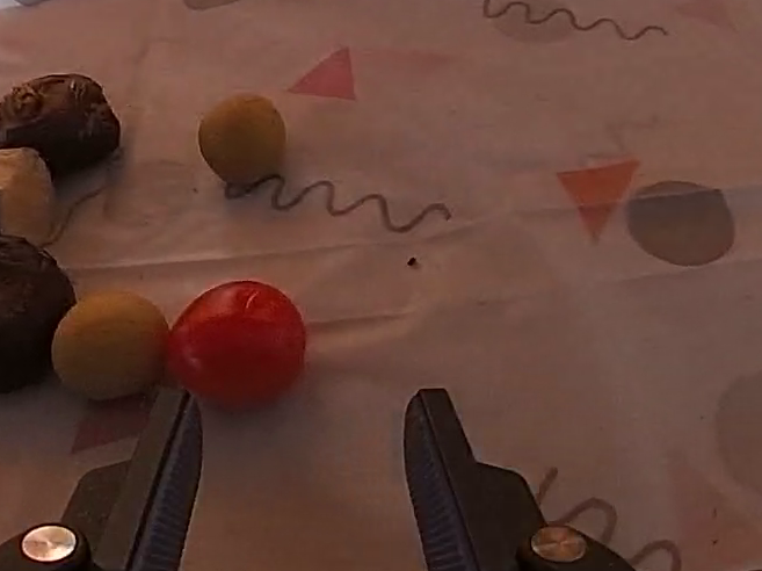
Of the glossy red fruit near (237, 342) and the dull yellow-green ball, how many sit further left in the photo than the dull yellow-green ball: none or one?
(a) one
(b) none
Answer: b
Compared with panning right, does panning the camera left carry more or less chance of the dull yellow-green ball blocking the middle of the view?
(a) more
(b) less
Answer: a
